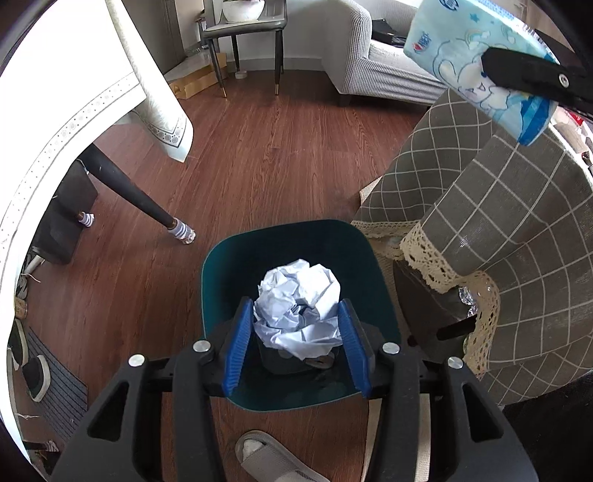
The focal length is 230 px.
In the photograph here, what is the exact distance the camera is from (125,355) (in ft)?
1.461

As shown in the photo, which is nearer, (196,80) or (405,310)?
(405,310)

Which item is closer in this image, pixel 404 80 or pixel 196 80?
pixel 404 80

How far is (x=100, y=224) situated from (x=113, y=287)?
0.998ft

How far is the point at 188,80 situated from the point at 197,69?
56.3 centimetres

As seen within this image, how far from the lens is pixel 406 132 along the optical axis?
883 millimetres

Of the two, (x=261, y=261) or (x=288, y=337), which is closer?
(x=288, y=337)

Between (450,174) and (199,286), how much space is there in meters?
0.592

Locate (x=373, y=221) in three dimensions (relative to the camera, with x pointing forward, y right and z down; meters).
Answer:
(0.445, 0.160, -0.050)

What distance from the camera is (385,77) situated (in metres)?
0.733

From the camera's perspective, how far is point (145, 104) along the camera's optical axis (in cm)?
23.9

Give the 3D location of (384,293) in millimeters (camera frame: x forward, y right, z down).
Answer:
(262, 111, 59)

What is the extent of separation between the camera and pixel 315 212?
0.656 metres

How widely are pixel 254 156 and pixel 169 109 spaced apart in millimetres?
512

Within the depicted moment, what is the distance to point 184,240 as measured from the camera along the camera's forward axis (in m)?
0.585

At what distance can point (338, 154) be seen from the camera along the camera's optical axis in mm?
781

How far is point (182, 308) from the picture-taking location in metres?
0.520

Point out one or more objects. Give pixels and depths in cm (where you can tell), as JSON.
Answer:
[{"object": "slipper", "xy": [267, 460]}, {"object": "open dark teal trash bin", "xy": [219, 274], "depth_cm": 31.0}, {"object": "packet", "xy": [460, 56]}, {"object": "crumpled white paper ball", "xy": [298, 300], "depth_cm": 10.8}, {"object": "dark leg", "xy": [130, 193], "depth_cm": 36.5}, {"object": "grey checked cloth", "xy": [500, 208]}]
